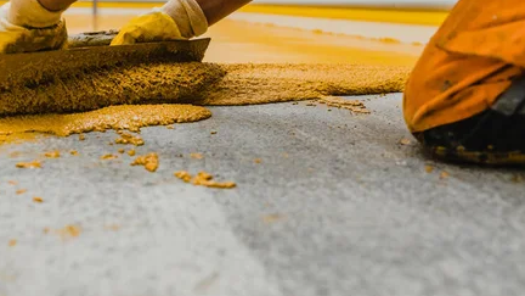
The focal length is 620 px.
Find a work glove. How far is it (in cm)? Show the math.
Pixel: (165, 22)
Edges: (111, 42), (202, 11)
Size in the image = sqrt((202 - 111)^2 + (42 - 11)^2) = 96 px
Real size ≈ 18.7 cm
Distance from the camera = focal length * real size / size in the image = 620 * 18.7 / 96 = 120.8 cm
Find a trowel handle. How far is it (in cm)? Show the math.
Pixel: (91, 39)
Edges: (68, 43), (117, 34)
Size in the image = sqrt((117 - 68)^2 + (43 - 34)^2) = 50 px
Real size ≈ 9.8 cm
Distance from the camera = focal length * real size / size in the image = 620 * 9.8 / 50 = 121.5 cm
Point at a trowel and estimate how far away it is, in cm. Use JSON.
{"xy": [66, 62], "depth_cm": 107.1}
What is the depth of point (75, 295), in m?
0.59
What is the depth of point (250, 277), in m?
0.61
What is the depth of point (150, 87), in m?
1.12
